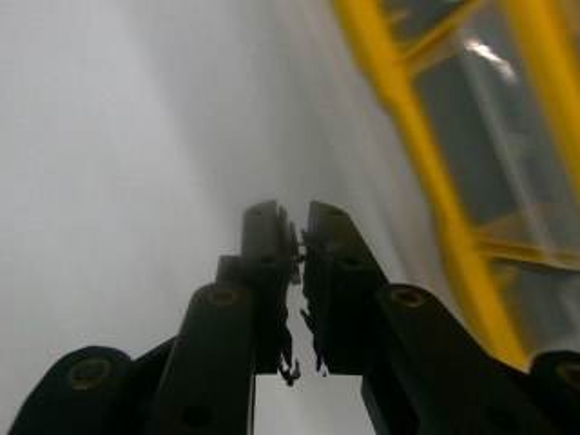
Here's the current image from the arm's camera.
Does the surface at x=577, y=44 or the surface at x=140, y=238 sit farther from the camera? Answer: the surface at x=140, y=238
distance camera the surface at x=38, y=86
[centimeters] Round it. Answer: 22 centimetres
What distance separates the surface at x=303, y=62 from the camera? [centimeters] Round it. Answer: 25 centimetres
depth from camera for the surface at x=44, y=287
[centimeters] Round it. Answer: 22 centimetres
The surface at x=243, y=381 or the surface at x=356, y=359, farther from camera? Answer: the surface at x=356, y=359
